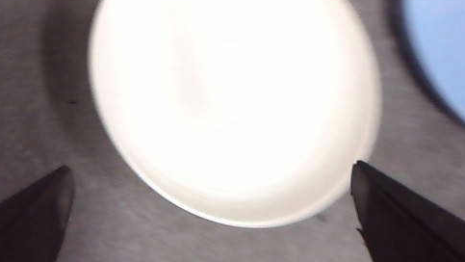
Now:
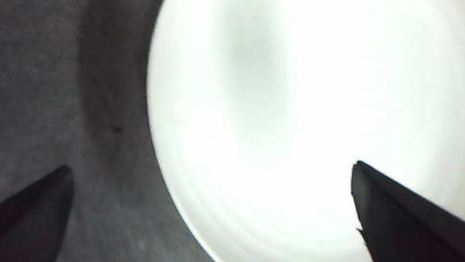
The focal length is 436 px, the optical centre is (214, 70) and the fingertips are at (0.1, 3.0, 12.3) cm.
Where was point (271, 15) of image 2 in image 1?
[185, 20]
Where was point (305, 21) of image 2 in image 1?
[211, 23]
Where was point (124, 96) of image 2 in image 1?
[76, 78]
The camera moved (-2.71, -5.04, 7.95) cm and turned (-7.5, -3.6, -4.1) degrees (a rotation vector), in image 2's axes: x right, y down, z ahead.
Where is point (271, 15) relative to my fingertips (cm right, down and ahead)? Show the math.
In image 1: (185, 20)
Lens distortion: small
With the camera's turn undone = (185, 20) rotated by (7.5, 3.6, 4.1) degrees = (218, -40)
Parallax in y = -40 - 15 = -55 px
Pixels from centre = -40 - 70 = -110 px
Depth = (focal length × move down - pixels from centre × move ahead) / parallax = (436 × (-5.04) - (-110) × 7.95) / (-55) = (-2197.44 - (-874.5)) / (-55) = -1322.94 / (-55) = 24.1 cm
Right of the camera = (x - centre x) × depth / focal length = (271 - 214) × 24.1 / 436 = 3.2 cm
Down from the camera = (y - centre y) × depth / focal length = (15 - 70) × 24.1 / 436 = -3.0 cm
From the fingertips = (right, down, depth) - fingertips = (3.2, -3.0, 24.1) - (0.1, 3.0, 12.3) = (3.1, -6.0, 11.8) cm
If I closed now, would that point be between the fingertips? no
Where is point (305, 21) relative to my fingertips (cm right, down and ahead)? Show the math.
In image 1: (211, 23)
Lens distortion: small
With the camera's turn undone = (211, 23) rotated by (7.5, 3.6, 4.1) degrees = (244, -35)
Parallax in x = 244 - 305 = -61 px
Pixels from centre = 244 - 214 = 30 px
Depth = (focal length × move right - pixels from centre × move ahead) / parallax = (436 × (-2.71) - 30 × 7.95) / (-61) = (-1181.56 - 238.5) / (-61) = -1420.06 / (-61) = 23.3 cm
Right of the camera = (x - centre x) × depth / focal length = (305 - 214) × 23.3 / 436 = 4.9 cm
Down from the camera = (y - centre y) × depth / focal length = (21 - 70) × 23.3 / 436 = -2.6 cm
From the fingertips = (right, down, depth) - fingertips = (4.9, -2.6, 23.3) - (0.1, 3.0, 12.3) = (4.8, -5.6, 11.0) cm
If I closed now, would that point be between the fingertips? no
